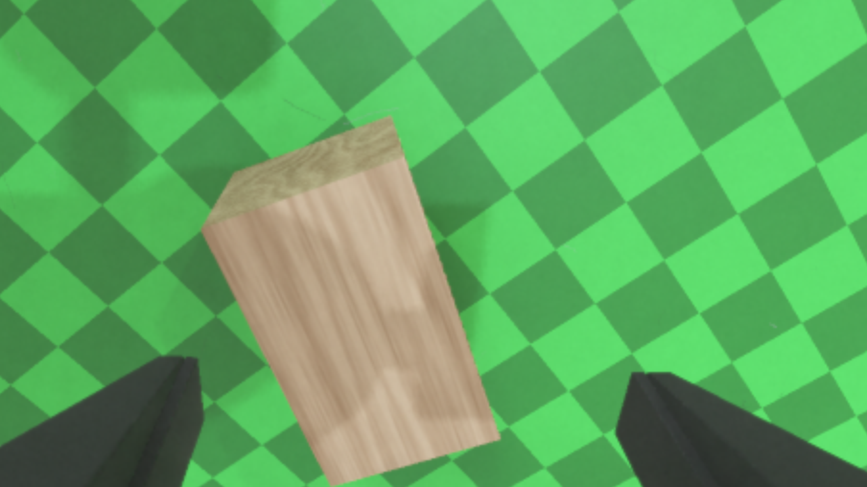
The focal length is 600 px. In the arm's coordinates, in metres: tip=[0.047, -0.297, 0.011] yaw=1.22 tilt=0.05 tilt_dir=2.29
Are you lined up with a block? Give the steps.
Block: at (351, 303)
Going straight down, the gripper lands at: (391, 263)
Error right in the picture ≈ -0.009 m
Error up in the picture ≈ -0.012 m
Picture right, in the arm's axes = (cos(yaw), sin(yaw)) = (cos(1.22), sin(1.22)) = (0.344, 0.939)
Picture up, in the arm's axes = (-sin(yaw), cos(yaw)) = (-0.939, 0.344)
Move = error right × picture right + error up × picture up = -0.009 × (0.344, 0.939) + (-0.012) × (-0.939, 0.344) = (0.008, -0.013) m
Target = tip + move = (0.047, -0.297) + (0.008, -0.013) = (0.055, -0.310) m
Length of the move = √(0.008² + (-0.013)²) = 0.015 m
Lined up (within 0.02 m)? 0.015 < 0.02, so yes
